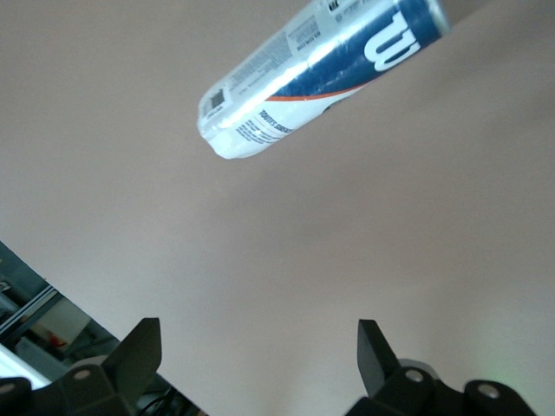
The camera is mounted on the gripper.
In gripper-forward terms, how far away is the can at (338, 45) from the tips? Give it in cm.
=> 6.7 centimeters
Identify whether the can is left or right of the gripper in the image.
=> Right
